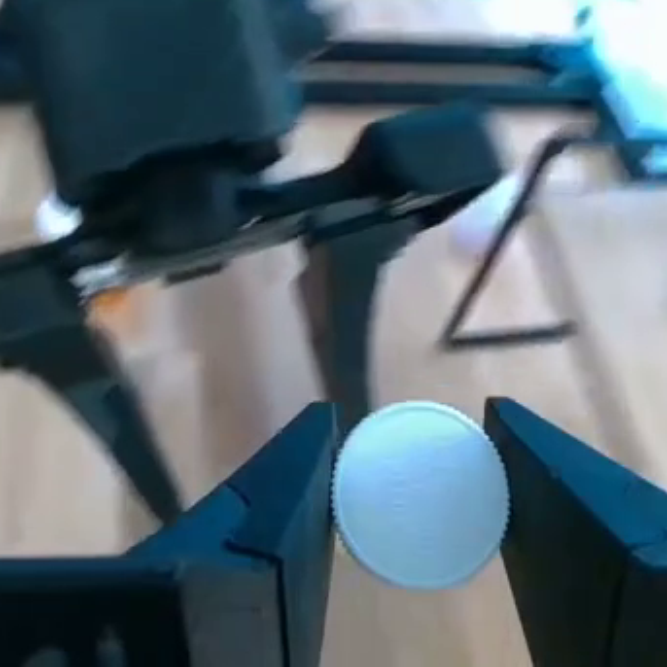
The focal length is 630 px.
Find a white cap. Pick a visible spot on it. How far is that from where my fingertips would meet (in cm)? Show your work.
Where the fingertips would meet: pixel (418, 428), depth ≈ 10.9 cm
White cap: pixel (419, 489), depth ≈ 8.8 cm
Forward = object depth − fingertip depth = 8.8 − 10.9 = -2.1 cm
Right of the fingertips ≈ -0.2 cm
Down from the fingertips ≈ 0.5 cm
Distance = √(forward² + right² + down²) = √((-2.1)² + (-0.2)² + 0.5²) = 2.2 cm
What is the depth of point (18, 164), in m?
0.44
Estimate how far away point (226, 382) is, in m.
0.38
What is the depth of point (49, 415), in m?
0.35
